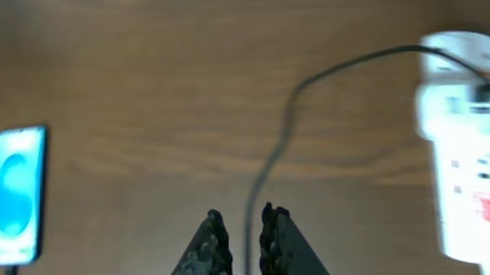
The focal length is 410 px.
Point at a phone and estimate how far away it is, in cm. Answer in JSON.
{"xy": [19, 145], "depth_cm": 50.0}
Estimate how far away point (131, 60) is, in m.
0.500
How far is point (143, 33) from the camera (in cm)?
50.6
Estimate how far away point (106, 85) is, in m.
0.500
